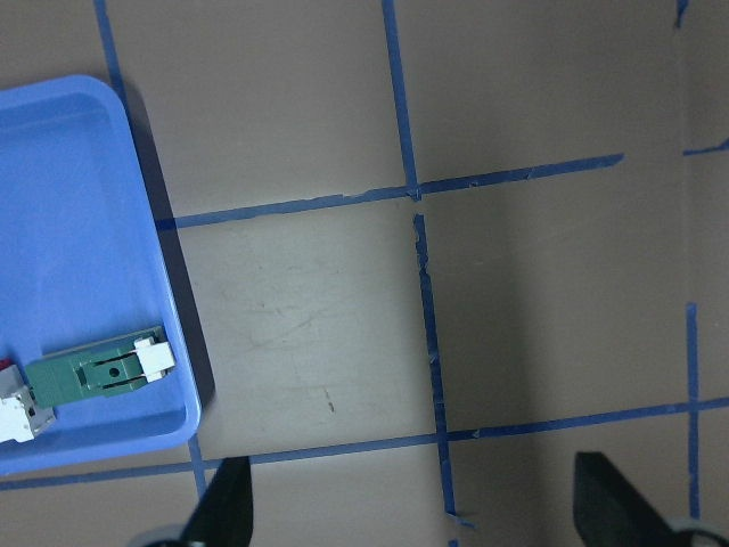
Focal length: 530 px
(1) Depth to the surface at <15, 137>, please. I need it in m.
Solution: Depth: 0.465 meters.
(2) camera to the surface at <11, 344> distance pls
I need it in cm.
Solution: Roughly 50.1 centimeters from the viewpoint.
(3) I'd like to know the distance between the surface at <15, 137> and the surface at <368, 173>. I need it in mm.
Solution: My estimate is 315 millimeters.
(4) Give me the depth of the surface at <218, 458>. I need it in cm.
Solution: 52.3 centimeters from the camera.
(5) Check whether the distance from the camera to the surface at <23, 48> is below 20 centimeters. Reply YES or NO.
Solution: NO
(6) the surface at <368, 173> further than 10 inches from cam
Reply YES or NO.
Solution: YES
